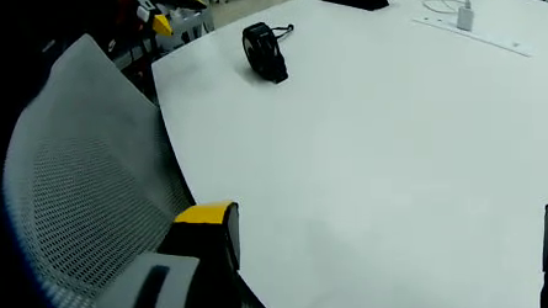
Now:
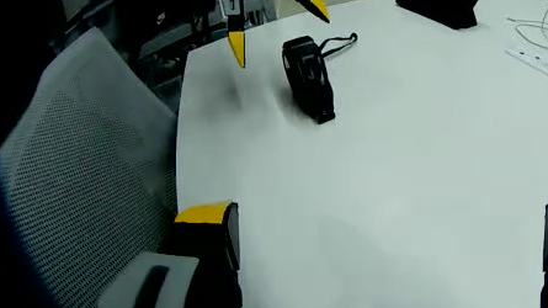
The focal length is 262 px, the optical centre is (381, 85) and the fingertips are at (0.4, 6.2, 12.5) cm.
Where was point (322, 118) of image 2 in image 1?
[278, 78]
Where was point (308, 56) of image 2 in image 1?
[264, 33]
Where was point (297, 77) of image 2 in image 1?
[257, 52]
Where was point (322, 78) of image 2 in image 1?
[275, 50]
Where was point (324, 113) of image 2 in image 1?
[279, 74]
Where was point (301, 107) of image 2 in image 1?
[261, 76]
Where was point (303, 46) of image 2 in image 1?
[258, 28]
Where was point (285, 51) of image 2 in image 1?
[245, 35]
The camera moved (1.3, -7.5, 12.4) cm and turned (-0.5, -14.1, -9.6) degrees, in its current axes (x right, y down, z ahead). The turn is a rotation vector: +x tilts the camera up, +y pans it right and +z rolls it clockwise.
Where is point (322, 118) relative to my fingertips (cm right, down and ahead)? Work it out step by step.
Same point in image 1: (278, 78)
Lens distortion: small
With the camera's turn undone = (278, 78) rotated by (0.5, 14.1, 9.6) degrees = (349, 65)
Shift in y = 65 - 118 = -53 px
Pixels from centre = 65 - 85 = -20 px
Depth = (focal length * move down - pixels from centre * move ahead) / shift = (262 * (-7.5) - (-20) * 12.4) / (-53) = (-1965 - (-248)) / (-53) = -1717 / (-53) = 32.4 cm
Right of the camera: about -7.5 cm
Down from the camera: about 4.1 cm
Offset = (right, down, depth) - fingertips = (-7.5, 4.1, 32.4) - (0.4, 6.2, 12.5) = (-7.9, -2.1, 19.9) cm
If I closed now, would that point be between the fingertips? no
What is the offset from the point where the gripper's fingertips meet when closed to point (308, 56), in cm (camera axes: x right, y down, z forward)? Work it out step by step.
Same point in image 1: (264, 33)
Lens distortion: too large to triangulate
Estimated depth: about 30.3 cm
Right of the camera: about -8.7 cm
Down from the camera: about -3.5 cm
Offset = (right, down, depth) - fingertips = (-8.7, -3.5, 30.3) - (0.4, 6.2, 12.5) = (-9.1, -9.7, 17.8) cm
If I closed now, would that point be between the fingertips? no
